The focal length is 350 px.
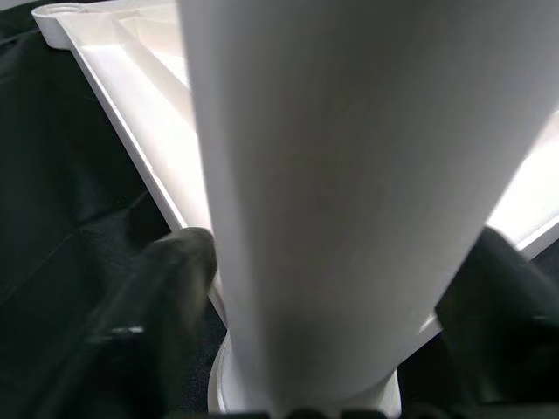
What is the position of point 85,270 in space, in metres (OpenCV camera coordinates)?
(-0.100, 0.033, 0.179)

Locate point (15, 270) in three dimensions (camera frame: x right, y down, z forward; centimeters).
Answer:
(-13.1, 3.2, 17.3)

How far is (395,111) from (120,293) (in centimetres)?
5.5

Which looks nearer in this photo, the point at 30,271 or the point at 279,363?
the point at 279,363

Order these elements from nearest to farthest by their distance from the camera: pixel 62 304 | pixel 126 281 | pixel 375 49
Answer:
1. pixel 375 49
2. pixel 126 281
3. pixel 62 304

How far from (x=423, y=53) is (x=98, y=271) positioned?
18.3 cm

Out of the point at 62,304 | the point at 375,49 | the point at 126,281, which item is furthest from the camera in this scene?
the point at 62,304

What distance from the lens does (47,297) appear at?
0.548ft

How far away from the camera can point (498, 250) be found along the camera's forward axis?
2.74 inches

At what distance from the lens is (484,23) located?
41 mm

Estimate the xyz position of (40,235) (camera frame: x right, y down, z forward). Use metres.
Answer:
(-0.130, 0.016, 0.190)

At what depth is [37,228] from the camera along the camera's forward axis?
0.633ft

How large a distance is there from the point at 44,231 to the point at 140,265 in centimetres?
15.8

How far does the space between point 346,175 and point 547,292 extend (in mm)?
43

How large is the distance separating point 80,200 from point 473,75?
0.223 m

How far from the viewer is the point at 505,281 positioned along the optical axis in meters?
0.065

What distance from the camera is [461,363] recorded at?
0.071 meters

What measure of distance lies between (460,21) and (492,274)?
0.157 ft

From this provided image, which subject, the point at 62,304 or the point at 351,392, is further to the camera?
the point at 62,304

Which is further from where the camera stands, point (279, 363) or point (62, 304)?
point (62, 304)

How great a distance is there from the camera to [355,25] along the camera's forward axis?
0.134 ft

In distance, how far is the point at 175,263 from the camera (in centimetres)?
7.2

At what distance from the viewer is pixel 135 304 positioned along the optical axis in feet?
0.200
